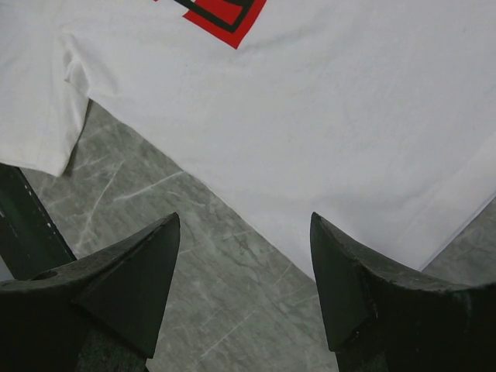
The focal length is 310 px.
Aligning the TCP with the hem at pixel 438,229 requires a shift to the right.
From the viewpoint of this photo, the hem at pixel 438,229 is 0.217 meters away.
